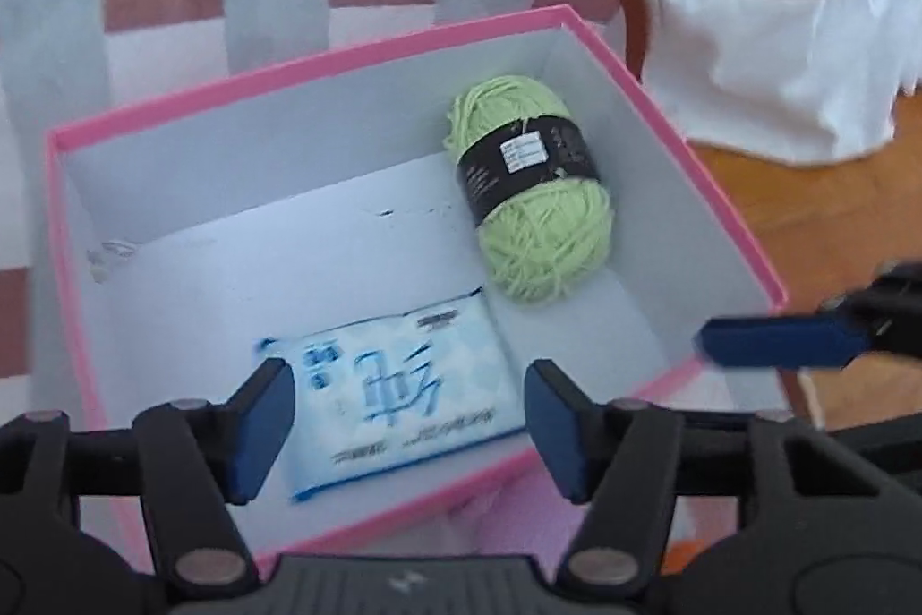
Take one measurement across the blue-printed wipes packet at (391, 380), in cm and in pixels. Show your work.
Actual size ≈ 7.8 cm
Edge pixels: (377, 317), (411, 465)
Size in the image = √((411 - 377)² + (465 - 317)²) = 152 px
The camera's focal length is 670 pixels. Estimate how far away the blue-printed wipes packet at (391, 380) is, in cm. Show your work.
Distance = focal length · actual size / size in the image = 670 · 7.8 / 152 = 34.4 cm
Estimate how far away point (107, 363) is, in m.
0.26
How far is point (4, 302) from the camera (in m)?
0.34
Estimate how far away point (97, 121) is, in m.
0.28
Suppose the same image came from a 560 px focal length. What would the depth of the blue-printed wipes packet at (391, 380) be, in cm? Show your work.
Distance = focal length · actual size / size in the image = 560 · 7.8 / 152 = 28.7 cm
